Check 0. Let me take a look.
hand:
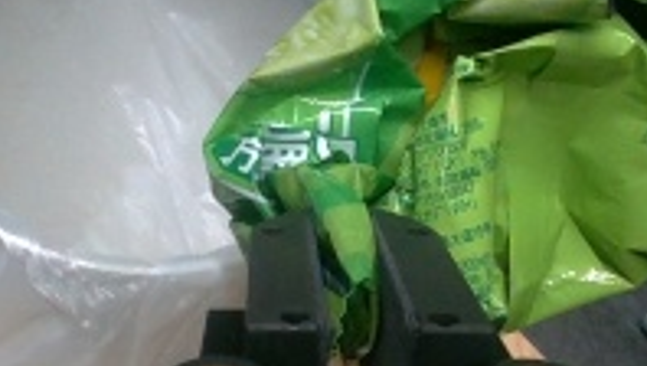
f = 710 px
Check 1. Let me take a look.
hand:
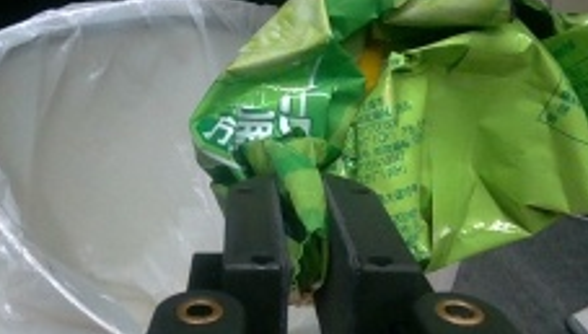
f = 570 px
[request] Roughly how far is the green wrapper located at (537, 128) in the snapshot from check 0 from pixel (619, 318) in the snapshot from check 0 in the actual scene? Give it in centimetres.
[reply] Roughly 160.3 centimetres.
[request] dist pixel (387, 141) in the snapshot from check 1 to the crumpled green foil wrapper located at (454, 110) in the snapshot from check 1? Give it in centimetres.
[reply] Roughly 1.7 centimetres.
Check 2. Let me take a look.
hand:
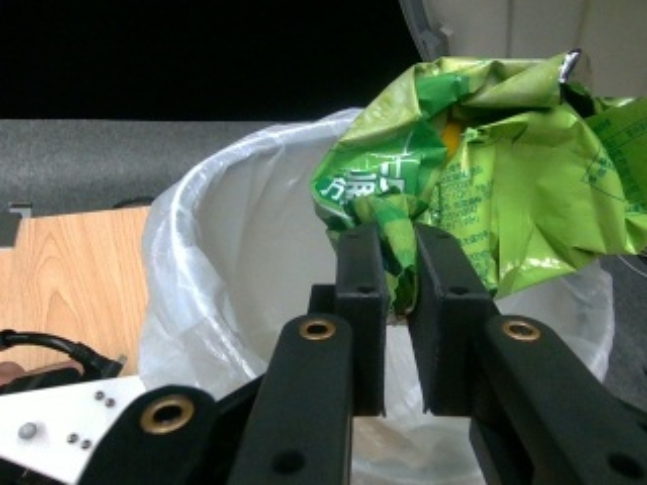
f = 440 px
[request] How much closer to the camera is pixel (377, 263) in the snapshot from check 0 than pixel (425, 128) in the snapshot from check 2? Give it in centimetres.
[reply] 2.5 centimetres.
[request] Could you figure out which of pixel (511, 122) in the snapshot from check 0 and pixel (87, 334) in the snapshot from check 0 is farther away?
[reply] Pixel (87, 334) in the snapshot from check 0.
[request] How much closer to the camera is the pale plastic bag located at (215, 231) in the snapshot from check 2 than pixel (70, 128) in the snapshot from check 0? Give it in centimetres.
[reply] 11.9 centimetres.
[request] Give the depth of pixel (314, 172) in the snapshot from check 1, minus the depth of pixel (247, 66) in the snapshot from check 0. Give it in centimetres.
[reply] -22.2 centimetres.
